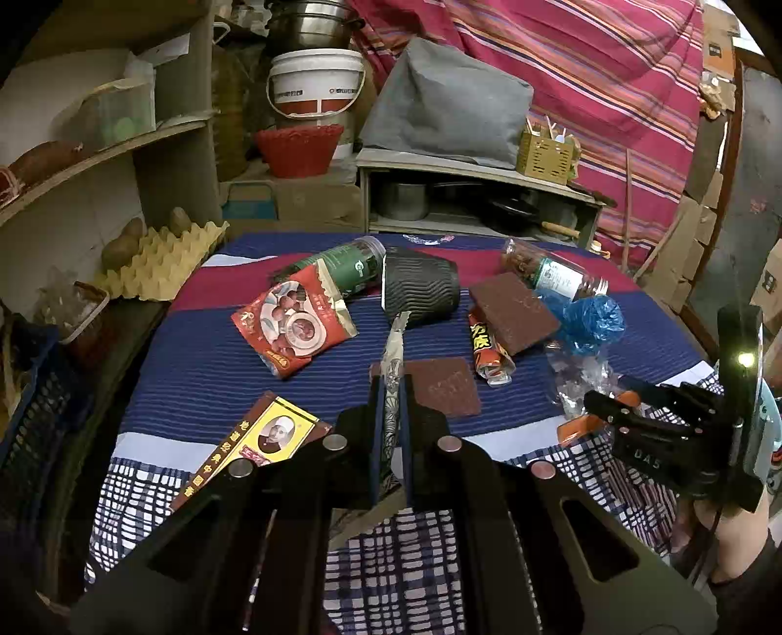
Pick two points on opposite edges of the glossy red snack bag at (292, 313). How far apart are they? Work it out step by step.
Physical size ≈ 7.0 cm
Opposite edges: (275, 285), (316, 353)
Size in the image = √((316 - 275)² + (353 - 285)²) = 79 px
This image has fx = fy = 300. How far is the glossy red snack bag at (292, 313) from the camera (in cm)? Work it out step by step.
Distance = focal length · physical size / size in the image = 300 · 7.0 / 79 = 26.6 cm
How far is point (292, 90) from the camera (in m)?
0.680
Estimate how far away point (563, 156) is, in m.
0.707
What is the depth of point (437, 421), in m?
0.091
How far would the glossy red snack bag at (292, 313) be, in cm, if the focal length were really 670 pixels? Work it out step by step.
Distance = focal length · physical size / size in the image = 670 · 7.0 / 79 = 59.4 cm
